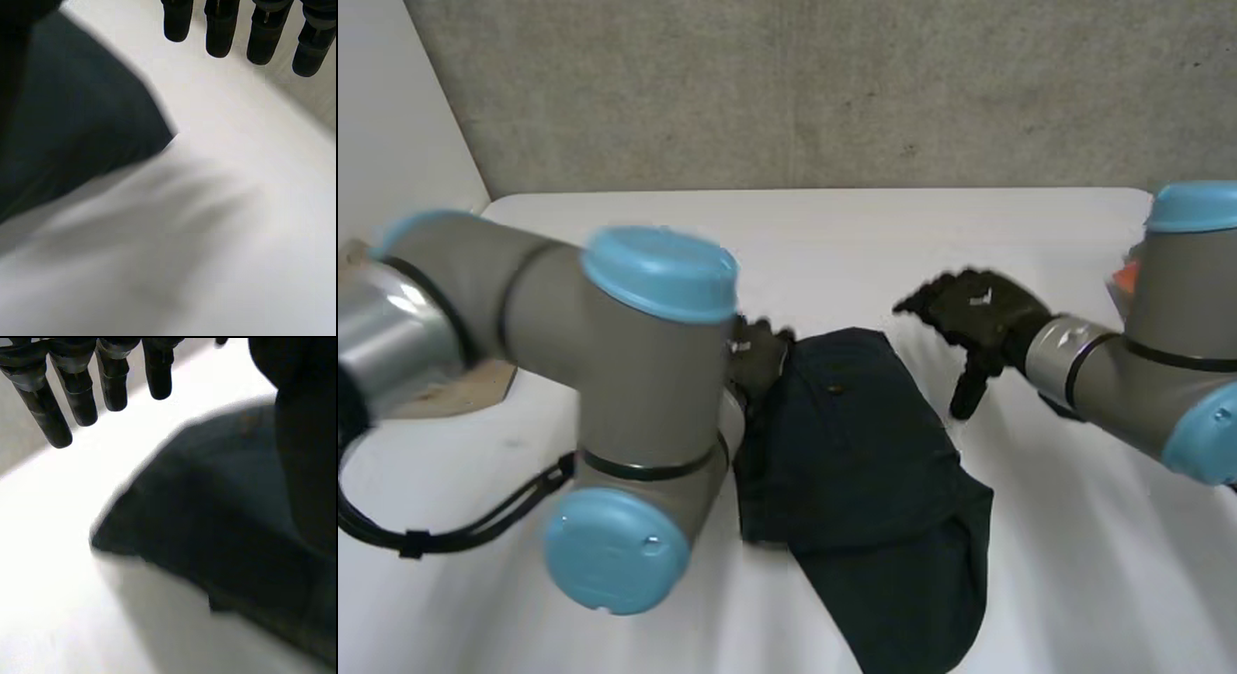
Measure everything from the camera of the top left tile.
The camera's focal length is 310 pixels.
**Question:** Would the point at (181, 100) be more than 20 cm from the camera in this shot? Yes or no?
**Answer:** Yes

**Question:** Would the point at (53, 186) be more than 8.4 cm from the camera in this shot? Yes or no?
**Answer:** Yes

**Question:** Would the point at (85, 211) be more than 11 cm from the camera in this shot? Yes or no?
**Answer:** Yes

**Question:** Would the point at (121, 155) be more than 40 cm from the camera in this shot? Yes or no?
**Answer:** No

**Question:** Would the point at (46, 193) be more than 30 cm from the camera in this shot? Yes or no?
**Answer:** No

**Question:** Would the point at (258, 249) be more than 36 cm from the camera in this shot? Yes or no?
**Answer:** No

